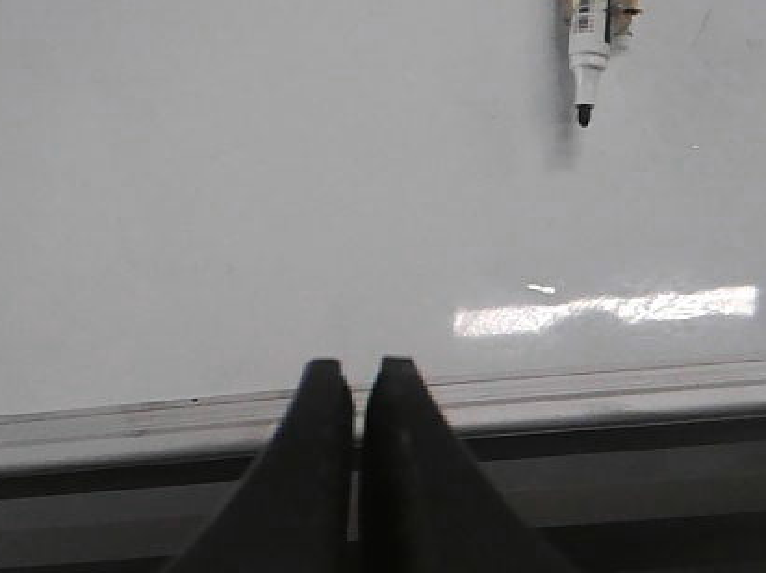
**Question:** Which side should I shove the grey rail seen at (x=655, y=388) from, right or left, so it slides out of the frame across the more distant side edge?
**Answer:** right

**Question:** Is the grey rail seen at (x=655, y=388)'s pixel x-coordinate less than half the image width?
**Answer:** no

